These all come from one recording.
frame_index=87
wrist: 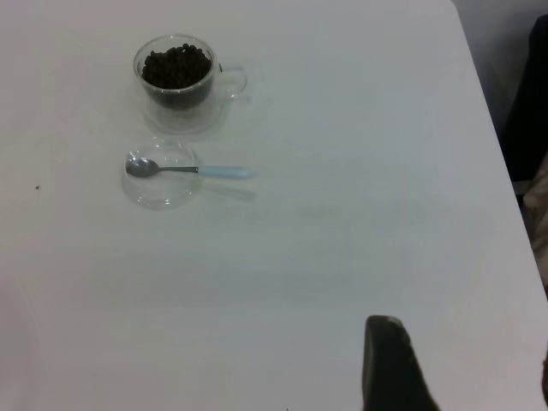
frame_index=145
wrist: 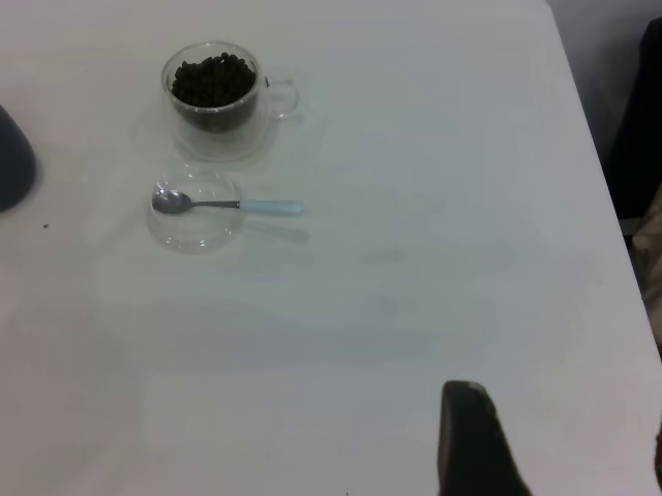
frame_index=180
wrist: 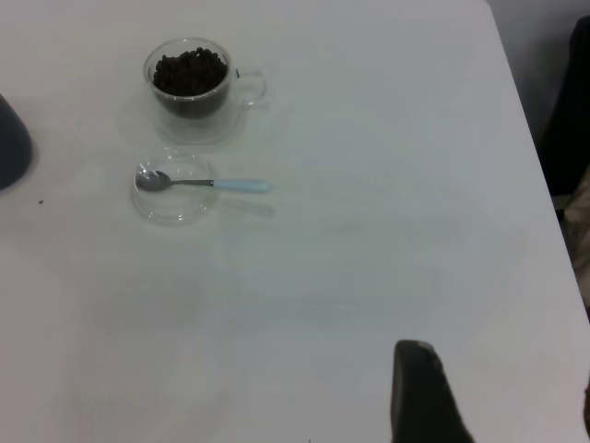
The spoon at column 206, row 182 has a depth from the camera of 57.2 centimetres.
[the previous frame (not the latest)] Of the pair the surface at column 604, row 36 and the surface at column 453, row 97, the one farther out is the surface at column 604, row 36.
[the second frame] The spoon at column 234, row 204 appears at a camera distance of 57.1 centimetres.
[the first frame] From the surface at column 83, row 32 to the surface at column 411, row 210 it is 47.9 centimetres.
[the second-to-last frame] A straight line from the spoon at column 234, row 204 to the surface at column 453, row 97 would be 25.6 centimetres long.
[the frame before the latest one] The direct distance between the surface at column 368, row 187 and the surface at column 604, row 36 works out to 49.5 centimetres.
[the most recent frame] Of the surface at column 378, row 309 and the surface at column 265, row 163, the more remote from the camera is the surface at column 265, row 163.
